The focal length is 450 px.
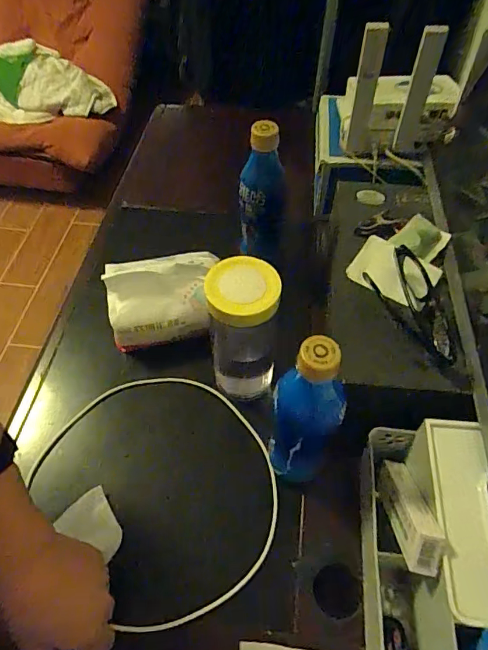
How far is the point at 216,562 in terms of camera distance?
1.666 feet

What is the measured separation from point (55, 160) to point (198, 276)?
1536 millimetres

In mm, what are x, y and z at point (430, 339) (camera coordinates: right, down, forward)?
(183, 14, 440)

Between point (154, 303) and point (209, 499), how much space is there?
0.799ft

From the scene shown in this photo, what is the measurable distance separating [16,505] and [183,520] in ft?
0.740

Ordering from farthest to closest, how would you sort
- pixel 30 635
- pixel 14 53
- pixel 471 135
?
pixel 14 53, pixel 471 135, pixel 30 635

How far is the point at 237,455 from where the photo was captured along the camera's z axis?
55.3cm

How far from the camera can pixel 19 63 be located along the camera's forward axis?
207.3cm

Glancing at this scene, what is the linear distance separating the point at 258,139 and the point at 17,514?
1.398 ft

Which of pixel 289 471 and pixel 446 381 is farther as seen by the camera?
pixel 289 471

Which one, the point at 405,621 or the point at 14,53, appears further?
the point at 14,53

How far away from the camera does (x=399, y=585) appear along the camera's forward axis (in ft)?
1.370

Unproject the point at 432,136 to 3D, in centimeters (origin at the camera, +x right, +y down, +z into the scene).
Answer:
(25.9, -26.0, 61.9)

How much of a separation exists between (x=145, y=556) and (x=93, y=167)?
1565 millimetres

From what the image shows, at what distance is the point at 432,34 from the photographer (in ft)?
1.656

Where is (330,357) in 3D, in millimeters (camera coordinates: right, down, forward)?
(61, 23, 318)

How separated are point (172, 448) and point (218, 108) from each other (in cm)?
65.8

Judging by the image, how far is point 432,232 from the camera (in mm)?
505

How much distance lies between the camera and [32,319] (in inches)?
61.63

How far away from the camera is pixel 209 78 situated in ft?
2.605

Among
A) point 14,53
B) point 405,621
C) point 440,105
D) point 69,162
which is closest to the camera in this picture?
point 405,621

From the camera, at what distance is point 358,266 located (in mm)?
499

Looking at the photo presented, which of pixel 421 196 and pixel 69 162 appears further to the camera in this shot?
pixel 69 162
